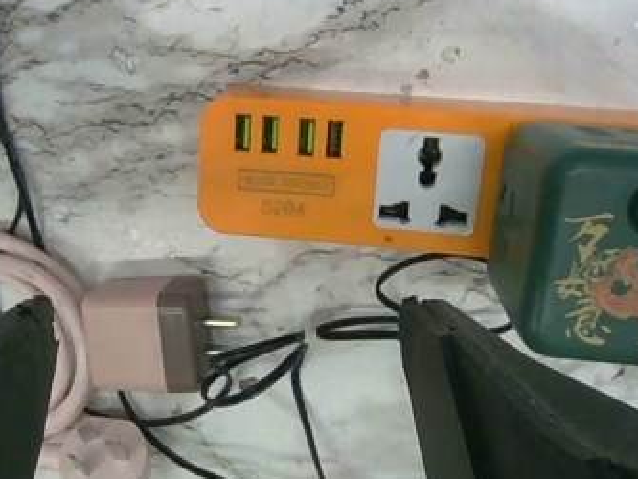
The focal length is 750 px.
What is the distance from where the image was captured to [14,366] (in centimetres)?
11.9

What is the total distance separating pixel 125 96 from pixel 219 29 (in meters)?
0.045

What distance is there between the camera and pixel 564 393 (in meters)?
0.098

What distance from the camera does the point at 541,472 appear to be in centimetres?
8.5

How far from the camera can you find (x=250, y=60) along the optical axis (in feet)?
0.912

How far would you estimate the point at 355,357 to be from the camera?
0.308m

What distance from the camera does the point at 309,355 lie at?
310 mm

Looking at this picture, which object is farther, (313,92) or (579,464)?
(313,92)

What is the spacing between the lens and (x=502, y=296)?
22.6 cm

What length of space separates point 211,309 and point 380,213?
89mm

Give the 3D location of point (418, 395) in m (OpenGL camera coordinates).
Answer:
(0.019, -0.029, -0.144)

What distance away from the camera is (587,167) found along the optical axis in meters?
0.190

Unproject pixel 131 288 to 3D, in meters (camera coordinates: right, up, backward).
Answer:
(-0.074, -0.019, -0.293)

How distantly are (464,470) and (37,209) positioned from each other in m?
0.238

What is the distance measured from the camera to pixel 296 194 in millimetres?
259

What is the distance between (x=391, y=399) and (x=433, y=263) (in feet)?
0.200

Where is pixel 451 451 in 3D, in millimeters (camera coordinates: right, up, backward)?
(21, -33, -121)

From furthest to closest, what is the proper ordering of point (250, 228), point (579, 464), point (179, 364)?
point (179, 364), point (250, 228), point (579, 464)

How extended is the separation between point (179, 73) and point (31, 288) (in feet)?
0.349

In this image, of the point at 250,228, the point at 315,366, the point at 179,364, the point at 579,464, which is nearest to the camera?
the point at 579,464

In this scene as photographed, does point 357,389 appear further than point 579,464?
Yes

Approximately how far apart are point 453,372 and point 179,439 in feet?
0.769

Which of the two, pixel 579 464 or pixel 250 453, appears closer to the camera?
pixel 579 464
